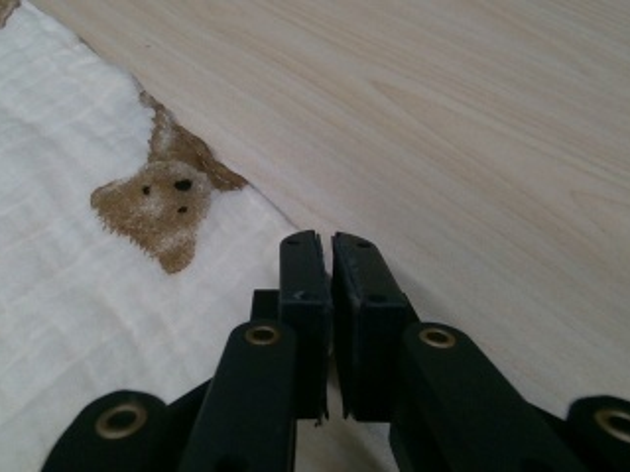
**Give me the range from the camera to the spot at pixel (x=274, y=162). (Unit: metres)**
0.14 metres

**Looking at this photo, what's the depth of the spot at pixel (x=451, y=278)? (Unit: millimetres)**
120 millimetres

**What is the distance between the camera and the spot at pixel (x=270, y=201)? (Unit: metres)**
0.13 metres

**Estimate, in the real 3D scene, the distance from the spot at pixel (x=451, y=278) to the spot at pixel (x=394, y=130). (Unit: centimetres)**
5 centimetres

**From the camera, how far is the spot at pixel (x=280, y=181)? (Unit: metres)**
0.13 metres

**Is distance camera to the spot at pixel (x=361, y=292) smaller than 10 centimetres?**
Yes

